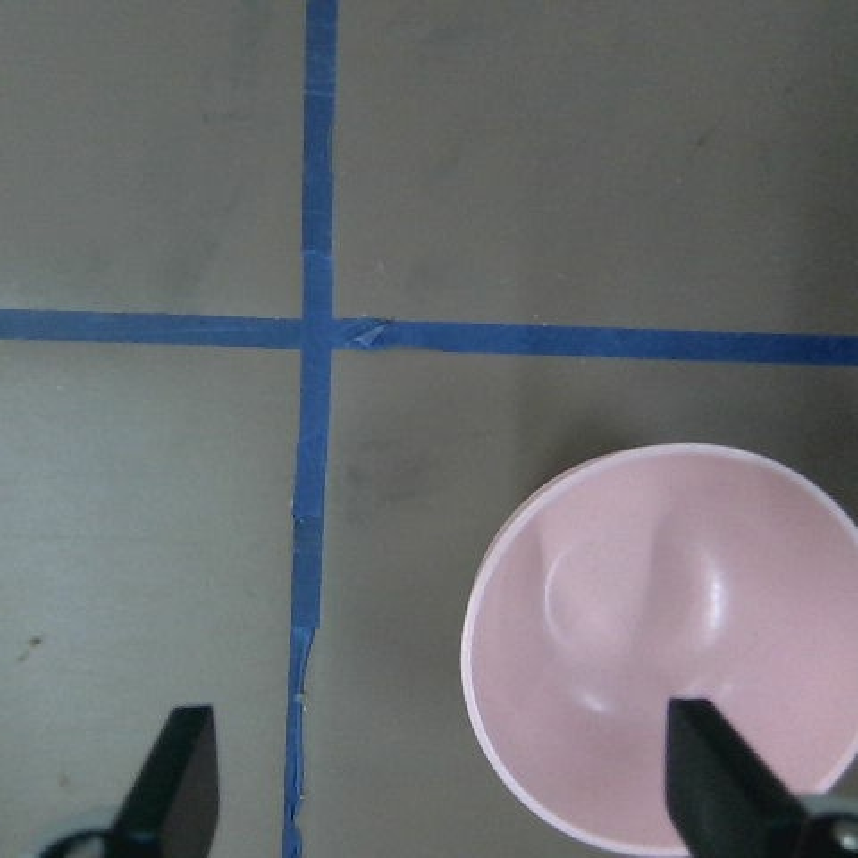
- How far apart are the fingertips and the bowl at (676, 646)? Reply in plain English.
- The fingertips are 15.4 centimeters from the bowl at (676, 646).
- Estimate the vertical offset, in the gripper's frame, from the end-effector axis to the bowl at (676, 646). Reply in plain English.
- For the arm to point straight at the bowl at (676, 646), its up/down shift in the tool frame is 2.8 centimeters down.
